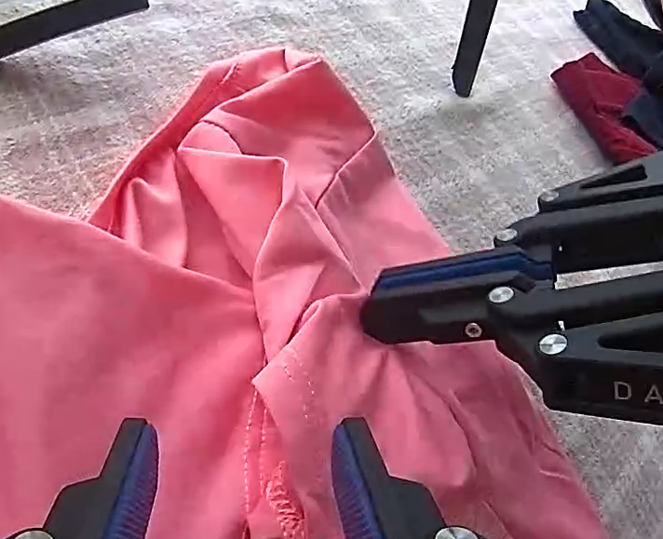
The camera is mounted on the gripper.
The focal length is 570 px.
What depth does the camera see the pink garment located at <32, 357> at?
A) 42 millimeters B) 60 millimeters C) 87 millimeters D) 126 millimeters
D)
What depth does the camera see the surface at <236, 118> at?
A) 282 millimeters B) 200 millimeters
B)
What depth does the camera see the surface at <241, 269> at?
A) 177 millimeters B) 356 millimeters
A)
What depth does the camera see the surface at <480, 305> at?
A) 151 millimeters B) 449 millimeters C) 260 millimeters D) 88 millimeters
A)
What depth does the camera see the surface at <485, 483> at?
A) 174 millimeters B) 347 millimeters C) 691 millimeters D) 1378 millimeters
A)
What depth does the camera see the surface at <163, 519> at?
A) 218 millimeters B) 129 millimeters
B)
